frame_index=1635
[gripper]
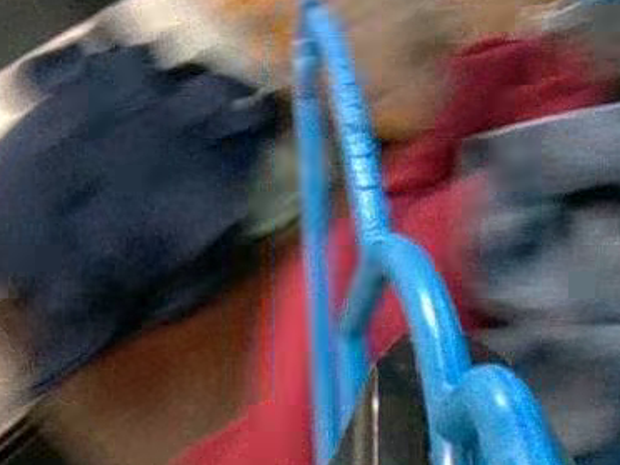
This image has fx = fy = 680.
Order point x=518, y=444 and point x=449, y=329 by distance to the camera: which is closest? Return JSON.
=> {"estimate": "point x=518, y=444"}
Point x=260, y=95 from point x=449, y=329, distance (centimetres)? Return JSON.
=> {"estimate_cm": 74}
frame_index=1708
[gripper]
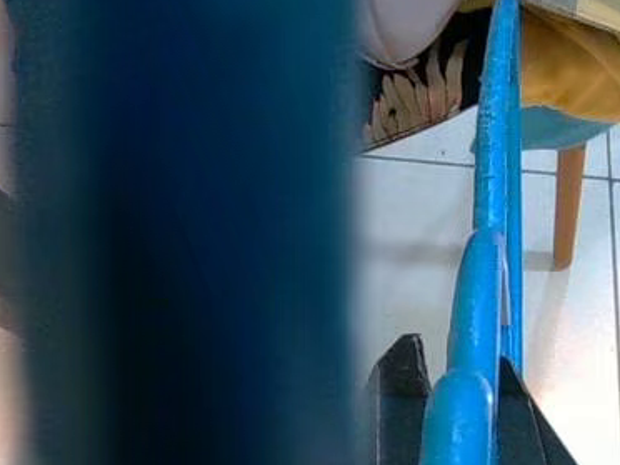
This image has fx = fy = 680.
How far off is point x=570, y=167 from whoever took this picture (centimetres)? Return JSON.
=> {"estimate_cm": 56}
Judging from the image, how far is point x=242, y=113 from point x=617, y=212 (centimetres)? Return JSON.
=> {"estimate_cm": 71}
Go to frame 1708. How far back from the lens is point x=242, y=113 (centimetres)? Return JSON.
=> {"estimate_cm": 6}
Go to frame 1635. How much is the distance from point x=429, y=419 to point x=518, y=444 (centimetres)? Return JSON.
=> {"estimate_cm": 2}
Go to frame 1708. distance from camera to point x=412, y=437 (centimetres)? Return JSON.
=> {"estimate_cm": 8}
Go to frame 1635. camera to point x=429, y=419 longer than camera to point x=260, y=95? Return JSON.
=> {"estimate": false}
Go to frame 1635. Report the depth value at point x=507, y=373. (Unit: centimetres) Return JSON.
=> {"estimate_cm": 6}
